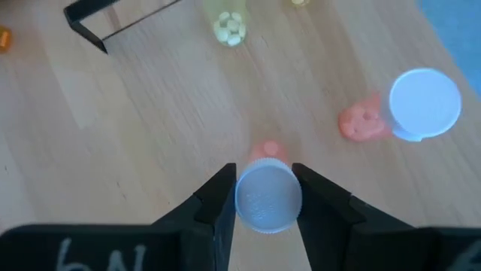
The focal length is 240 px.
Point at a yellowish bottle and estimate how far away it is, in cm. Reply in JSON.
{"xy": [226, 11], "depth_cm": 15.6}
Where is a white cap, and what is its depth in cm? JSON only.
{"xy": [267, 187], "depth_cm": 8.4}
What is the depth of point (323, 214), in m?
0.071
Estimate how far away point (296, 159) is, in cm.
15.0
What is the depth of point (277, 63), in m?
0.154
